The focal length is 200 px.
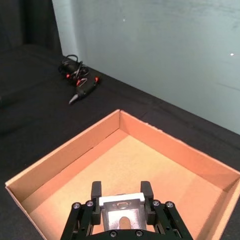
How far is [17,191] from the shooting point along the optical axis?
0.746 ft

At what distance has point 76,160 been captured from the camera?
11.61 inches

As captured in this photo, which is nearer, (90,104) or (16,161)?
(16,161)

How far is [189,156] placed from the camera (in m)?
0.283

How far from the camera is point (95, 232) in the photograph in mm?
207

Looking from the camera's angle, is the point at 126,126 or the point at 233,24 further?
the point at 233,24

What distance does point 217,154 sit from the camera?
1.056ft

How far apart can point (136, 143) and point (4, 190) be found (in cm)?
20.5

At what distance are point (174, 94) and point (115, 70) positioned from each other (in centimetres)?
31.1

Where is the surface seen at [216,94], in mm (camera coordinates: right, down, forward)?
(302, -79, 636)

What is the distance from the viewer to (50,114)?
383mm

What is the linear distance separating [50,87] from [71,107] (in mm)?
105

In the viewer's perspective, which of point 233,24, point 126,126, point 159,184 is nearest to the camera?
point 159,184

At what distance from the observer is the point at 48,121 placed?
36.7cm

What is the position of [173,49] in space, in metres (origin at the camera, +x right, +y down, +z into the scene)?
(0.178, -0.235, 0.665)

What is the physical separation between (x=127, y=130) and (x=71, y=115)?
0.391ft

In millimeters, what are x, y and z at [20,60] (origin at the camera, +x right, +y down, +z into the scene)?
(-309, -185, 587)

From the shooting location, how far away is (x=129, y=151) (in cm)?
31.5

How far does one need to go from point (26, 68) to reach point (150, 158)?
44.5cm

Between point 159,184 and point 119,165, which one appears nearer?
point 159,184

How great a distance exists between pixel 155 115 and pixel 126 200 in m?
0.266

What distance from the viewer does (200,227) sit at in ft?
0.752

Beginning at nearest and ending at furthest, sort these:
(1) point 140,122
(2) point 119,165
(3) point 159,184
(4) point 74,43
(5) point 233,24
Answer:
(3) point 159,184
(2) point 119,165
(1) point 140,122
(5) point 233,24
(4) point 74,43
